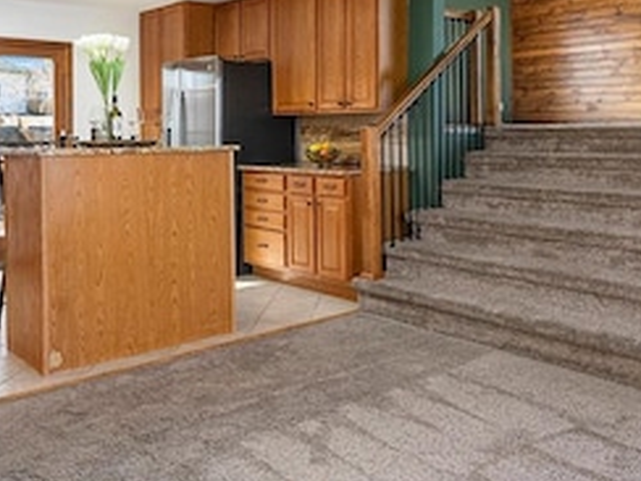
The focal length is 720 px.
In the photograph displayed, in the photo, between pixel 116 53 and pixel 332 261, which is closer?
pixel 116 53

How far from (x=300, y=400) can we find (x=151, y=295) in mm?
1165

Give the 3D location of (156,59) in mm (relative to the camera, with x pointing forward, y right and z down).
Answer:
(7151, -1640, -1865)

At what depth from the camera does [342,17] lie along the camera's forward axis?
5510mm

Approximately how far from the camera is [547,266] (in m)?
4.22

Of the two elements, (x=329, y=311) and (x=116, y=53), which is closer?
(x=116, y=53)

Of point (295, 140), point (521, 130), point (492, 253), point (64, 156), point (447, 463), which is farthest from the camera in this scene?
point (295, 140)

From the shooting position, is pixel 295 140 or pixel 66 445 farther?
pixel 295 140

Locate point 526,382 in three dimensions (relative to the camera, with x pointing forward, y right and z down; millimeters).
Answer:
(3502, 992, 643)

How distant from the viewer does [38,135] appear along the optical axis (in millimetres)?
6750

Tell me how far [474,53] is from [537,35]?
14.7 ft

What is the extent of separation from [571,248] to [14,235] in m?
3.18

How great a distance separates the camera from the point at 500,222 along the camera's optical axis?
4.67 meters

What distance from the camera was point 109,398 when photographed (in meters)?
3.46

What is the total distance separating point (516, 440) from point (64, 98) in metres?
5.51

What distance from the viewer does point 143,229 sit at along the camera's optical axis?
3.99 m

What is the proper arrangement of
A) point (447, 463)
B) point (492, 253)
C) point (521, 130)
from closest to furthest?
point (447, 463), point (492, 253), point (521, 130)

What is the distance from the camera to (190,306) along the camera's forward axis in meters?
4.23

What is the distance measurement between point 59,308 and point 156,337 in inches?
22.5

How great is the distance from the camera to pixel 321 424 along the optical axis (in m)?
3.10

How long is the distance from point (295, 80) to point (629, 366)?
3.63m

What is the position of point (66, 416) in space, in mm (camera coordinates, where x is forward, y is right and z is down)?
(3268, -1044, 697)

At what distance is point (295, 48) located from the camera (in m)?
5.96
